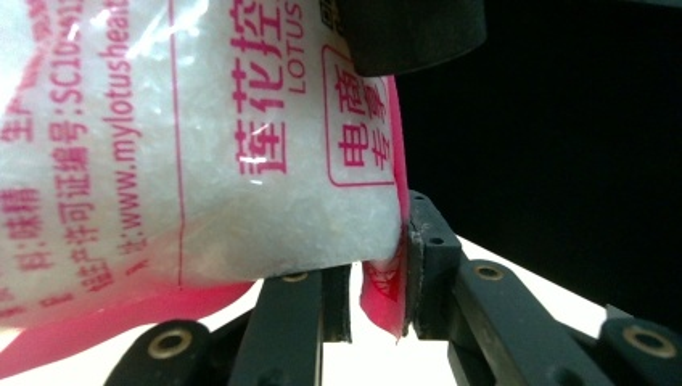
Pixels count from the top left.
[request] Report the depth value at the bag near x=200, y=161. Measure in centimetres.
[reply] The bag near x=200, y=161 sits 5.8 cm from the camera.
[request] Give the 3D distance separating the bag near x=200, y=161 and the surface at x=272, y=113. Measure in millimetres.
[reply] The bag near x=200, y=161 and the surface at x=272, y=113 sit about 15 mm from each other.
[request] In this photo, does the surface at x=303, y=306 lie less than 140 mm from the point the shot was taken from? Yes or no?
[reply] yes
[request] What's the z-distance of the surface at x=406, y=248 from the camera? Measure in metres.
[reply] The distance from the camera to the surface at x=406, y=248 is 0.083 m.
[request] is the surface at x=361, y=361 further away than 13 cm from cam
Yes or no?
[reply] yes
